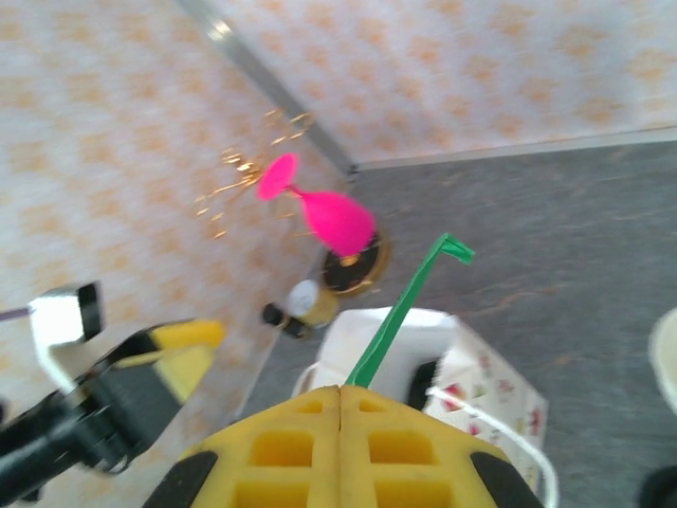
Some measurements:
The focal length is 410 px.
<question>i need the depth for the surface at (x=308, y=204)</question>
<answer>23.4 inches.</answer>
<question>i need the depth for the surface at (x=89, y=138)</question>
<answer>26.5 inches.</answer>
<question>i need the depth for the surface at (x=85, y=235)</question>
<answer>26.7 inches.</answer>
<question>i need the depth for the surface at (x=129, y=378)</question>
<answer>10.8 inches.</answer>
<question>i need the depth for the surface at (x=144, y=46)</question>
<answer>28.3 inches.</answer>
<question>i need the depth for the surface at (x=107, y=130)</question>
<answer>27.2 inches.</answer>
